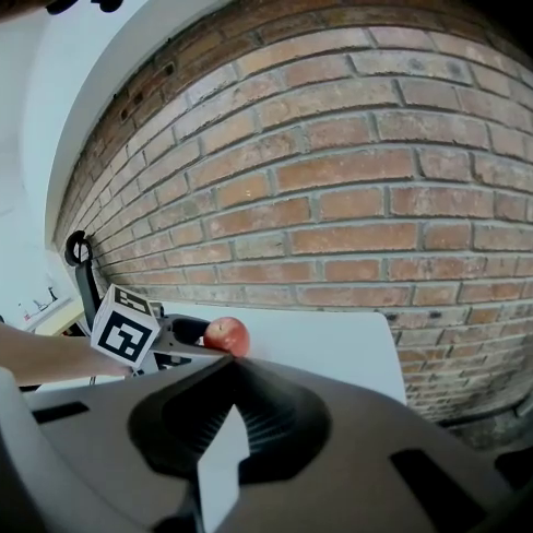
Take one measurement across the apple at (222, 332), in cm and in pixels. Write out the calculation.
Physical size ≈ 7.4 cm
Edge pixels: (206, 328), (249, 341)
Size in pixels = sqrt((249 - 206)^2 + (341 - 328)^2) = 45 px
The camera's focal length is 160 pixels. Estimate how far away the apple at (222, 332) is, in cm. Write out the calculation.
Distance = focal length * physical size / size in pixels = 160 * 7.4 / 45 = 26.3 cm
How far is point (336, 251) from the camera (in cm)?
27.1
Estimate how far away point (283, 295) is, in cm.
36.1
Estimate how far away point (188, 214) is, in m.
0.368
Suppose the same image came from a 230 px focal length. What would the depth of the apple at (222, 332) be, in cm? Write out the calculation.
Distance = focal length * physical size / size in pixels = 230 * 7.4 / 45 = 37.8 cm
